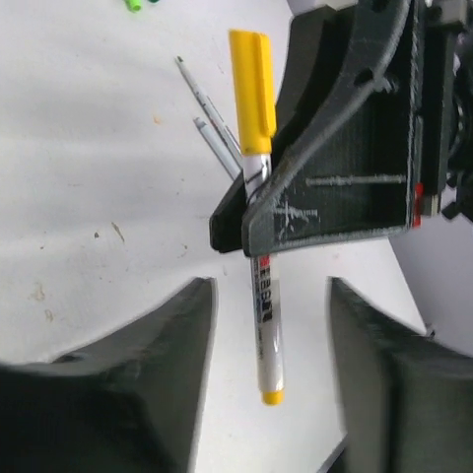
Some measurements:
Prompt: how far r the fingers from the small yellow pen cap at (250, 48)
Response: 8.4 cm.

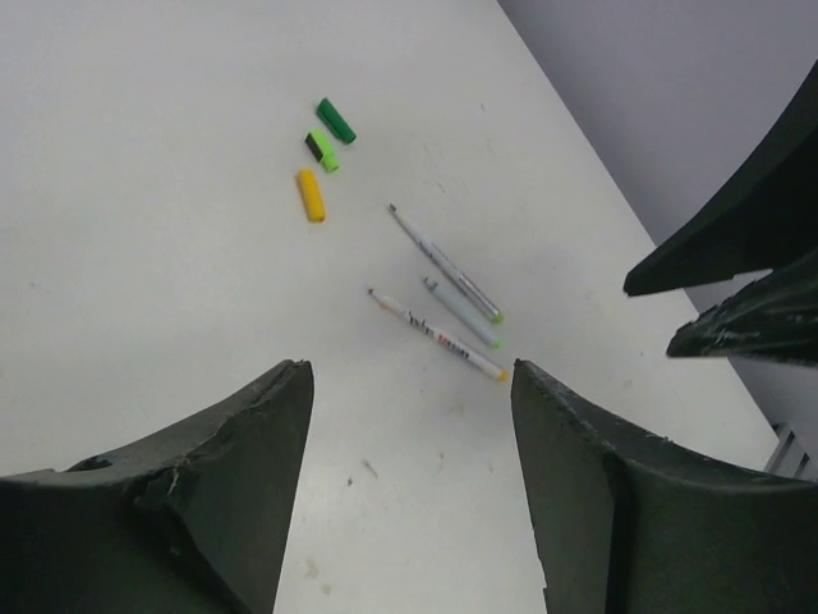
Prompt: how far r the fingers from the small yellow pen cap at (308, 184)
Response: 26.6 cm.

